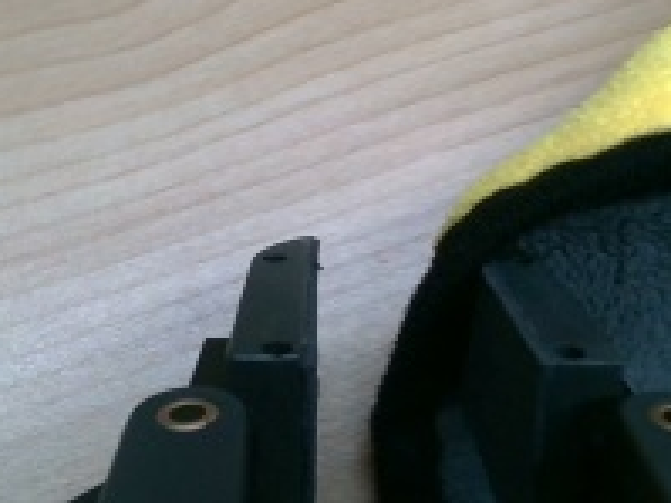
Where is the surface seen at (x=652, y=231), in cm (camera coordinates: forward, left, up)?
(12.2, -5.2, 0.3)

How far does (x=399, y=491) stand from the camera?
0.093 m

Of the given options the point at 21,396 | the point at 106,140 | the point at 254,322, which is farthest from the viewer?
the point at 106,140

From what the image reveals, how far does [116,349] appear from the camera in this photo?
0.122m

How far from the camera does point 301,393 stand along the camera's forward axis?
0.076m

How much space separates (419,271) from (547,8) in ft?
0.242

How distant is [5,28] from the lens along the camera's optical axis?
5.86 inches

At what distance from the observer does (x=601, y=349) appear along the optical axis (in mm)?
74

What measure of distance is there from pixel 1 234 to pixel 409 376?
80 millimetres

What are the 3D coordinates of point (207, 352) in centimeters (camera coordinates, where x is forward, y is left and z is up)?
(8.7, 1.5, -1.2)

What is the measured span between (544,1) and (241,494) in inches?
5.67

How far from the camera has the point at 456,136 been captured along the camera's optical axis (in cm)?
15.0

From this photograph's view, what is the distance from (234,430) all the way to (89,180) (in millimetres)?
84

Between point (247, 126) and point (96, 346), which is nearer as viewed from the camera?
point (96, 346)

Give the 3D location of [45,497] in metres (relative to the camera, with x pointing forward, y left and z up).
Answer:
(0.108, 0.043, -0.037)

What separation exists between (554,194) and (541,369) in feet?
0.103

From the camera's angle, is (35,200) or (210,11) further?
(210,11)

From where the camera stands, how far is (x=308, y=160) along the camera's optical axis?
145 millimetres

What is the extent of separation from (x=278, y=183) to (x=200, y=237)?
19 millimetres

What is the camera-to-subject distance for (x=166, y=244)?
5.24 inches

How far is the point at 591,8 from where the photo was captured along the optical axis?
0.169 m

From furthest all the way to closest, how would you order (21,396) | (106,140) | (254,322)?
(106,140)
(21,396)
(254,322)

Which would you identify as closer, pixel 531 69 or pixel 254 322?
pixel 254 322
